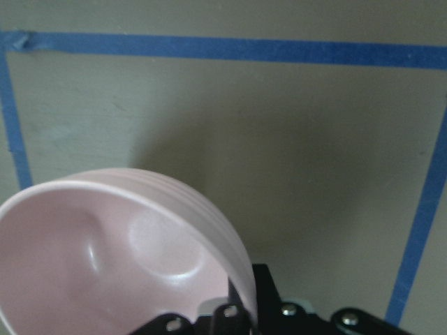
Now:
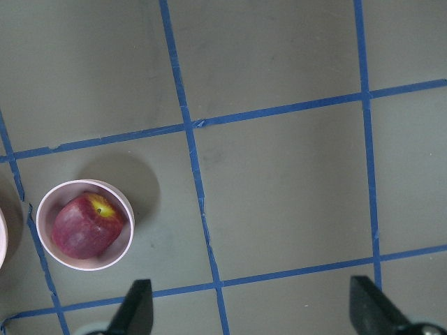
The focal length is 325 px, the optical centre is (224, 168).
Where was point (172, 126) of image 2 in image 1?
out of view
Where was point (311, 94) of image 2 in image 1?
[315, 22]
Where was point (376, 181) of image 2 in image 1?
[420, 274]
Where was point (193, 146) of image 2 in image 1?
[8, 96]
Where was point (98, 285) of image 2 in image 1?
out of view
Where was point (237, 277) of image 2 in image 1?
out of view
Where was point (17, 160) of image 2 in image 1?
out of view
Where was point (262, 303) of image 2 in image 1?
out of view
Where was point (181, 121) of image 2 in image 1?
out of view
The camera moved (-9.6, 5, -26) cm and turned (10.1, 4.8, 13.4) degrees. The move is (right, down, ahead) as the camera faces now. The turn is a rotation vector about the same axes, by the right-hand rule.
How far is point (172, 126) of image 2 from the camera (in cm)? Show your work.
Match in image 1: out of view, so can't triangulate
Estimated depth ≈ 42.4 cm
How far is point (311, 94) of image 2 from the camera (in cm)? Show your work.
Match in image 1: (315, 22)
Lens distortion: small
Corrected for the turn = (315, 22) rotated by (-10.1, -4.8, -13.4) degrees = (255, 75)
Parallax in x = 255 − 311 = -56 px
Pixels from centre = 255 − 224 = 31 px
Depth = (focal length × move right − pixels from centre × move ahead) ÷ parallax = (325 × (-9.6) − 31 × (-26)) ÷ (-56) = (-3120 − (-806)) ÷ (-56) = -2314 ÷ (-56) = 41.3 cm
